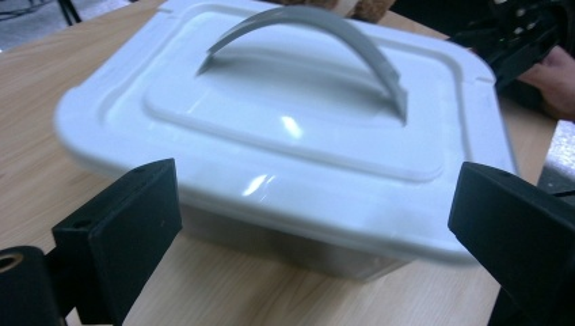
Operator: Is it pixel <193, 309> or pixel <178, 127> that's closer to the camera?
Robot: Pixel <178, 127>
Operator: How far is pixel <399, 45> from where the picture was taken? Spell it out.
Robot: Two hundred twenty-five millimetres
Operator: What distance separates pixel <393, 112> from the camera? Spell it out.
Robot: One hundred eighty-three millimetres
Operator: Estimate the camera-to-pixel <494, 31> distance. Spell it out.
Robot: Three hundred forty-seven millimetres
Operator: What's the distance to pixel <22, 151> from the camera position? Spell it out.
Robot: Two hundred ninety-four millimetres
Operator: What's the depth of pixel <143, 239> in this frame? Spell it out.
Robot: Seventy-one millimetres
